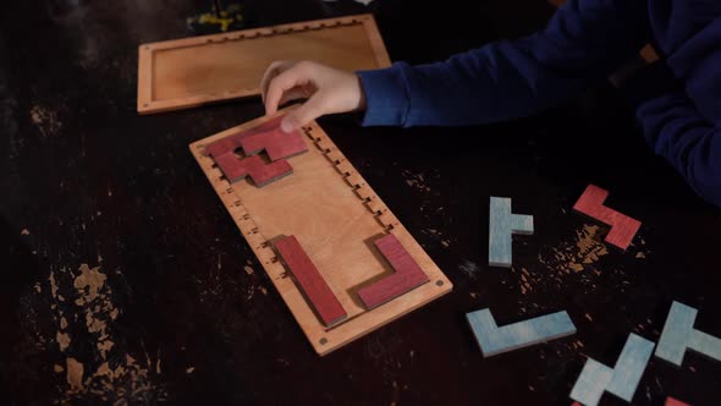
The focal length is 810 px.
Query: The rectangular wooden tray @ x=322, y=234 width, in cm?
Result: 14.1 cm
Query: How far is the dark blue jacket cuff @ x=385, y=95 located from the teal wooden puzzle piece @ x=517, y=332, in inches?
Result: 12.1 in
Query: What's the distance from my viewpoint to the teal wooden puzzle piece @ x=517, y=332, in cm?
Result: 76.0 cm
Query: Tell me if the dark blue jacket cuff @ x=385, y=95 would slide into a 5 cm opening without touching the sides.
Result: no
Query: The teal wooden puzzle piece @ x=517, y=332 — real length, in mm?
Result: 95 mm
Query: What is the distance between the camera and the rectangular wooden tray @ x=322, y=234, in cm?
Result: 83.2 cm
